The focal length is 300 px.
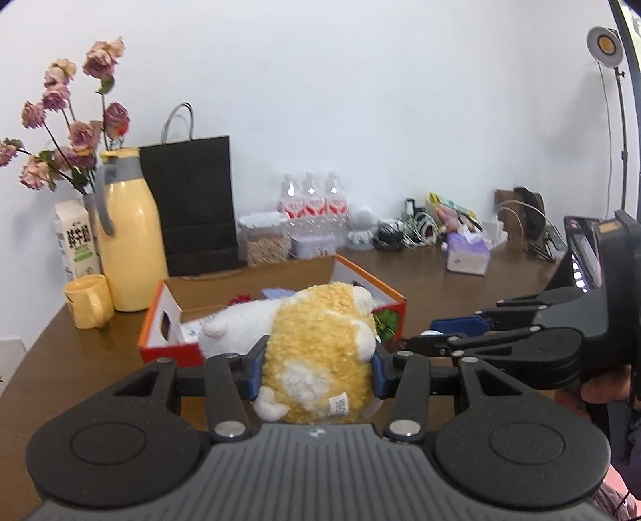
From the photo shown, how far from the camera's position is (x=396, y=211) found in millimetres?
960

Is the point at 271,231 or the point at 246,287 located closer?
the point at 246,287

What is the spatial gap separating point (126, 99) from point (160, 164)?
251 mm

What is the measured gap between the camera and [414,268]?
70.3 cm

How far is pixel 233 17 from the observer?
0.593m

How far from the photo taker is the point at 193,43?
585 mm

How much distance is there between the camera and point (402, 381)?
0.084 metres

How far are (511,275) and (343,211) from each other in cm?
48.7

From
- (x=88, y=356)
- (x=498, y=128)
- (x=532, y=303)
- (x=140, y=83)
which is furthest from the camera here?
(x=498, y=128)

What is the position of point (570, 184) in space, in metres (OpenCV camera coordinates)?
(1.585, -0.524, 1.331)

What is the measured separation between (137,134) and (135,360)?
1.906 ft

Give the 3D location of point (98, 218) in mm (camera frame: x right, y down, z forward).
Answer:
(-411, -92, 444)

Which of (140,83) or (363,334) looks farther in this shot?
(140,83)

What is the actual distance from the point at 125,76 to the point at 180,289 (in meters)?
0.612

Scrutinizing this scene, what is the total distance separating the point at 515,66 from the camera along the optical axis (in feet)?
3.224

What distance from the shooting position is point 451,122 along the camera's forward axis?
941 millimetres

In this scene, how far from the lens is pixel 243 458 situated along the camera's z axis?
0.163ft

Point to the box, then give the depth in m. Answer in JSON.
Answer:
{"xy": [160, 321], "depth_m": 0.376}
